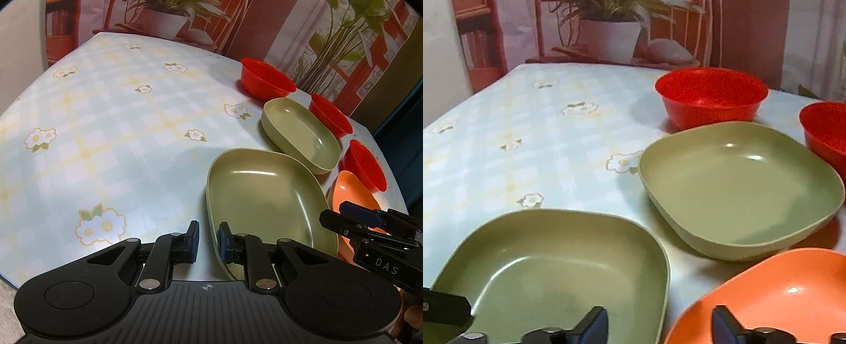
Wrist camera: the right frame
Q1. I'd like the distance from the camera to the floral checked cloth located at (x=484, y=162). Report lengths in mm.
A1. approx. 380 millimeters

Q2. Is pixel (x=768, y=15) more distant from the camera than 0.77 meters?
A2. no

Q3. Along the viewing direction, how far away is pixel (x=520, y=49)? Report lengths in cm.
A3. approx. 83 centimeters

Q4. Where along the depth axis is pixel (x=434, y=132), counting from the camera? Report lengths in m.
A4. approx. 0.47 meters

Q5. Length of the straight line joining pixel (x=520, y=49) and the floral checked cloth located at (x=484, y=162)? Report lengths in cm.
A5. approx. 55 centimeters

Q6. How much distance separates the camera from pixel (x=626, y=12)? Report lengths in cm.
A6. approx. 64 centimeters

